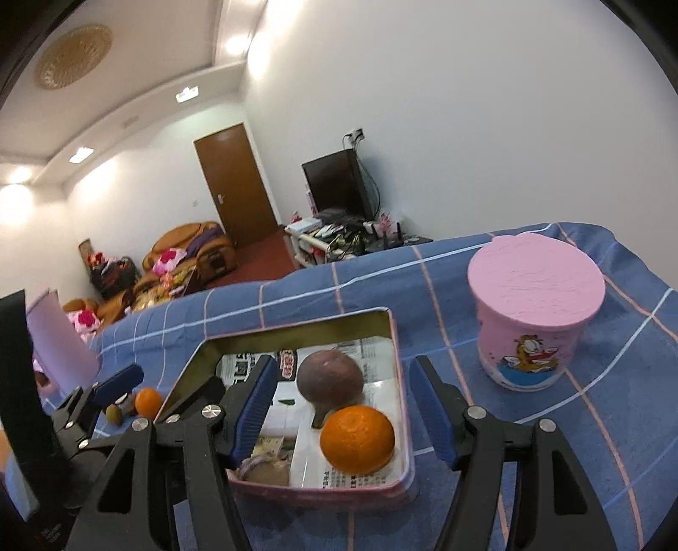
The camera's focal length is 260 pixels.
So how far away from us is the spot at pixel (395, 304) in this picture? Answer in a sentence. Answer: The z-distance from the camera to the spot at pixel (395, 304) is 24.4 cm.
How much distance separates the camera from the spot at pixel (356, 414)? Answer in a sentence. Answer: The estimated depth of the spot at pixel (356, 414) from the camera is 14.7 cm.
In this picture, how far from the camera is the spot at pixel (498, 372)? Answer in a sentence. Answer: The image puts the spot at pixel (498, 372) at a depth of 15.9 cm.
Checking: how far is the spot at pixel (236, 391) from my camera right now? Answer in a sentence. Answer: The spot at pixel (236, 391) has a depth from the camera of 8.5 cm.
So how far away from us is the spot at pixel (433, 187) in this picture? Answer in a sentence. Answer: The depth of the spot at pixel (433, 187) is 109.9 cm.
